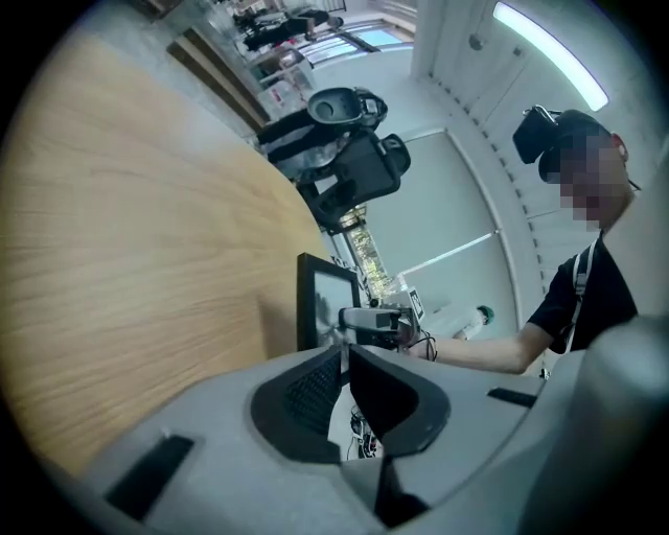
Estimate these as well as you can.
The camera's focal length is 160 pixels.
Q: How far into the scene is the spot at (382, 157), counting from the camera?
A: 89.3 cm.
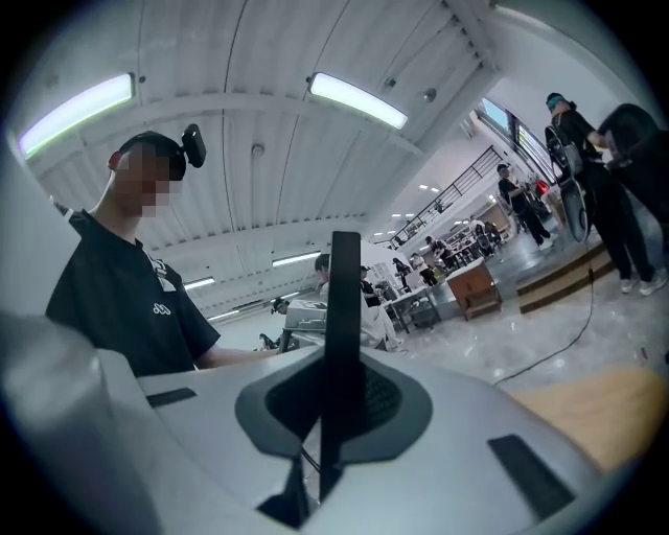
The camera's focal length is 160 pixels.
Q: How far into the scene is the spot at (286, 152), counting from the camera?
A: 160.6 cm.
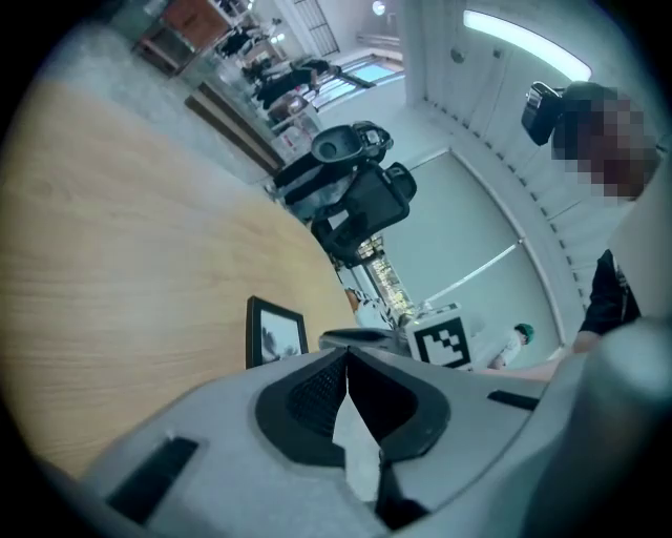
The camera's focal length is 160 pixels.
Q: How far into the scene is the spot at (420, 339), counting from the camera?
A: 15.2 cm.
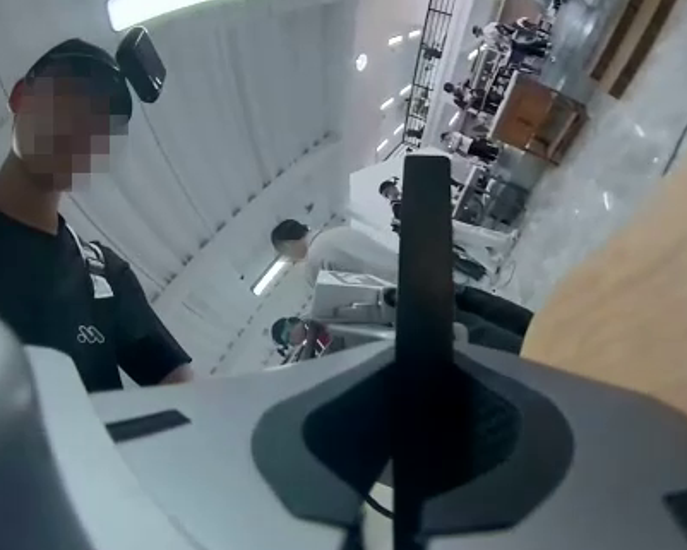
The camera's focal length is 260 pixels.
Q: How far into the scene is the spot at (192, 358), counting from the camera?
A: 353.2 cm.
